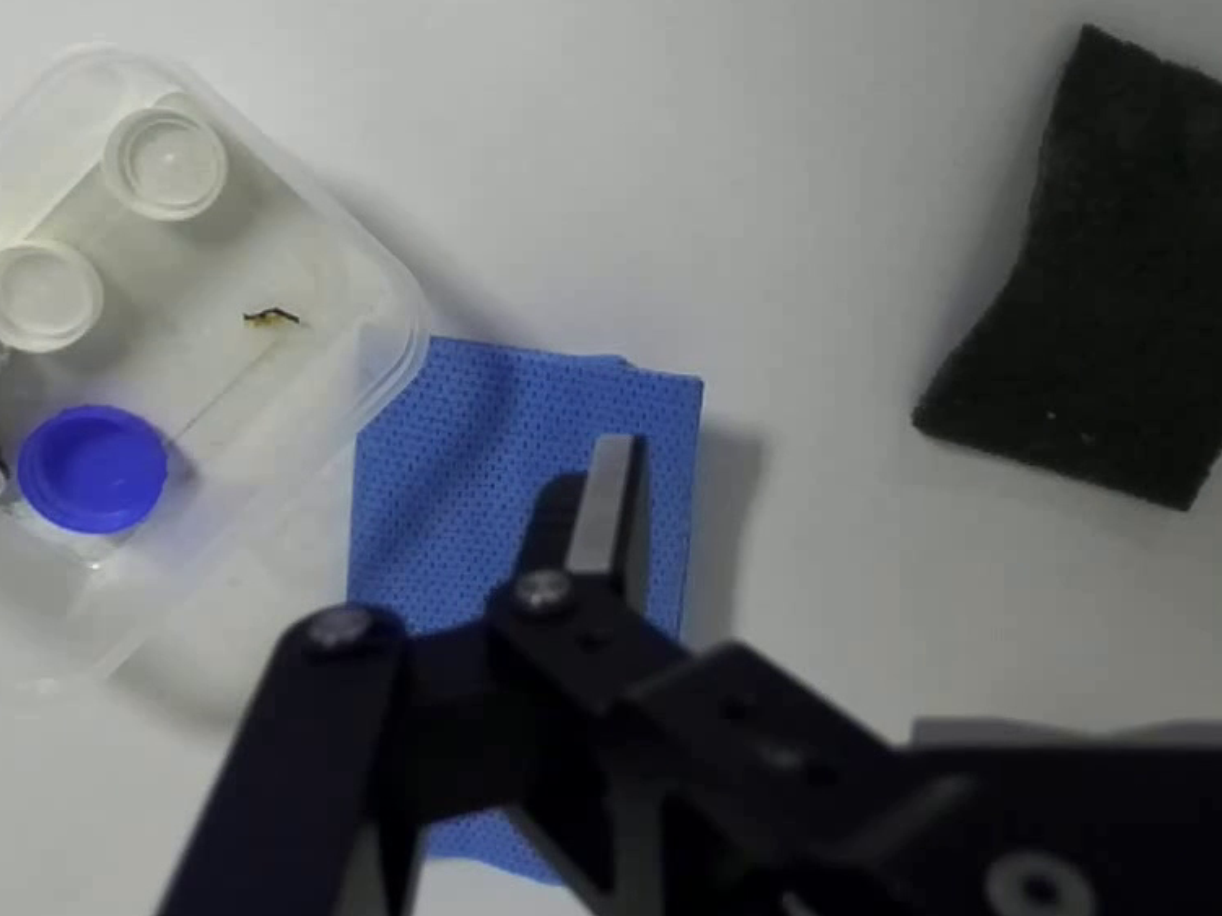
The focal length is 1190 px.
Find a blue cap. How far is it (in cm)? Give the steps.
Position in the image: (88, 474)
Edges: (91, 405), (91, 532)
Span in the image = 532 − 405 = 127 px
Actual span ≈ 4.0 cm
Distance from the camera = focal length × actual span / span in the image = 1190 × 4.0 / 127 = 37.5 cm
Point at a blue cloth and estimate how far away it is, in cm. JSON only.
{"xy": [487, 428], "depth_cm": 36.6}
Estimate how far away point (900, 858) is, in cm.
7.4
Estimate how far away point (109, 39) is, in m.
0.331
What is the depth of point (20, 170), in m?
0.337
